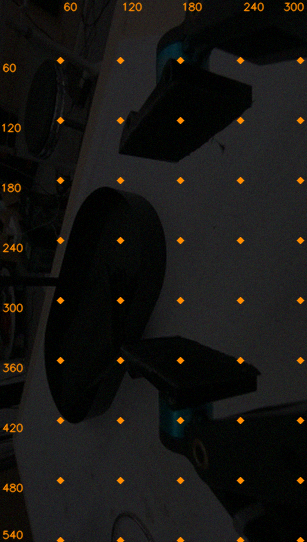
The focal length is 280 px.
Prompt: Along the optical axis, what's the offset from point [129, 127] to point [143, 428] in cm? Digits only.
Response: 17.6

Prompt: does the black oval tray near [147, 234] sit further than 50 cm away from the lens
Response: no

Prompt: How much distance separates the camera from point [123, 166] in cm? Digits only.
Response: 31.9

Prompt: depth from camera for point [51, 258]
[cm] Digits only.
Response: 166.2

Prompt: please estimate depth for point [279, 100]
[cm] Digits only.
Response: 17.9

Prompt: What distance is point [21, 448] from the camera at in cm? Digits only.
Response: 60.2

